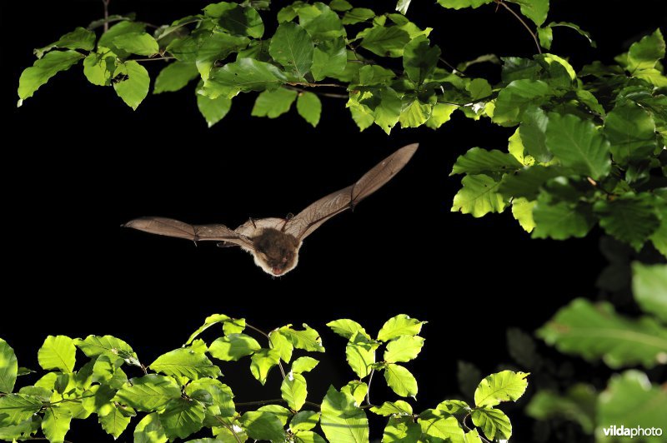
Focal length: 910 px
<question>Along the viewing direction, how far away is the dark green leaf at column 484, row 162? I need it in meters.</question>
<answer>0.663 meters</answer>
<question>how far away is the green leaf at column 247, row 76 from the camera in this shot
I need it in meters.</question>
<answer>0.695 meters</answer>
